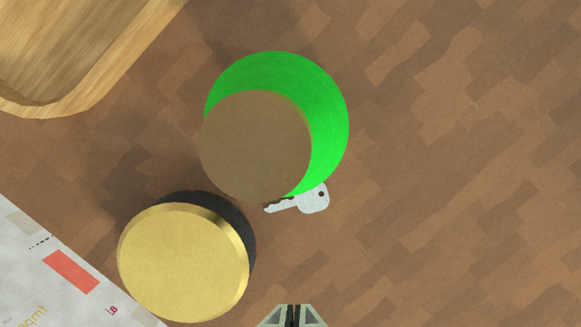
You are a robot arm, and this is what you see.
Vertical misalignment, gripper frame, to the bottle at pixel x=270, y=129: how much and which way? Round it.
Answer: 3in up
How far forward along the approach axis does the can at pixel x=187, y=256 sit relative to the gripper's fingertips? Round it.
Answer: 3in
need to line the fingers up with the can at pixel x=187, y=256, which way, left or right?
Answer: left
